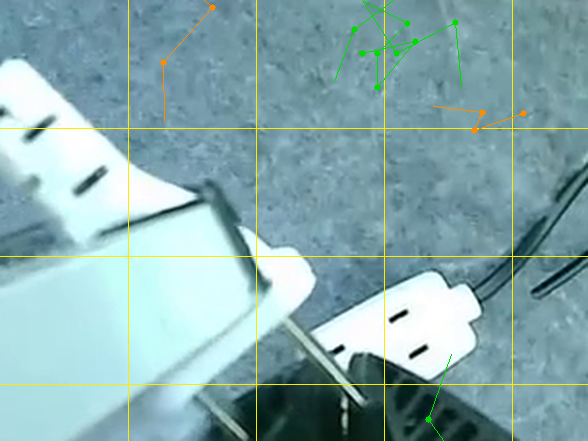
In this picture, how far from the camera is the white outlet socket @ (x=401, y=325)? 26.0 cm
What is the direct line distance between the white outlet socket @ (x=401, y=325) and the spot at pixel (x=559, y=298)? 5.4 cm
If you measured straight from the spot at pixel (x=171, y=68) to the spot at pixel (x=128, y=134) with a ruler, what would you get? 2.4 cm
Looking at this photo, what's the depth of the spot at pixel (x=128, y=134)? 27.8 cm
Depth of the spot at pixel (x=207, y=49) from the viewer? 28.1 cm
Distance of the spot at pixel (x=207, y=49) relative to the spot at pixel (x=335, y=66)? 4.0 cm
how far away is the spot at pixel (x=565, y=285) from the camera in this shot 27.1 cm
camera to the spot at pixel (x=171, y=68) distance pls 28.1 cm
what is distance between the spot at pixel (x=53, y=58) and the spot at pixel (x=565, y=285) 17.5 cm
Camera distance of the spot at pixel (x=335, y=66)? 28.0 cm
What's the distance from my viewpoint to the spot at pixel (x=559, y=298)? 27.1 cm
